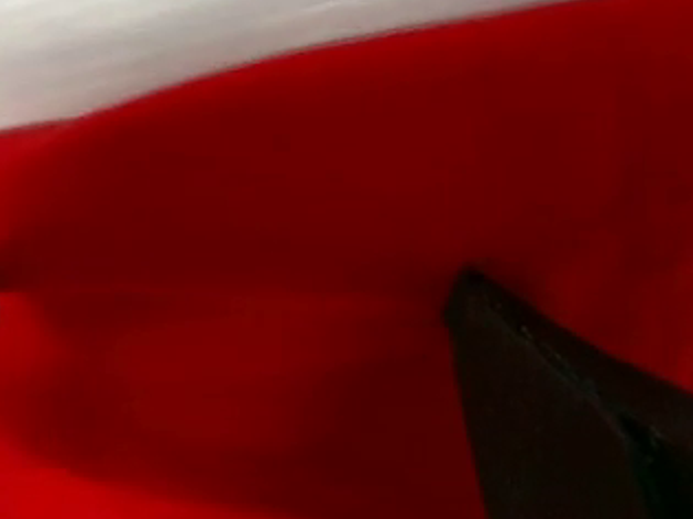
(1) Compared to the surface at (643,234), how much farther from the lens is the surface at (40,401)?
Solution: Roughly 2.6 cm farther from the camera.
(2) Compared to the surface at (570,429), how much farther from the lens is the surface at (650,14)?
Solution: Roughly 2.3 cm farther from the camera.
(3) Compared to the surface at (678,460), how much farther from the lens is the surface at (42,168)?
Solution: Roughly 6.3 cm farther from the camera.
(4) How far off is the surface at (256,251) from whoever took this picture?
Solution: Looks like 14.4 cm.
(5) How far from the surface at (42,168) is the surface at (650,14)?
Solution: Close to 9.7 cm.
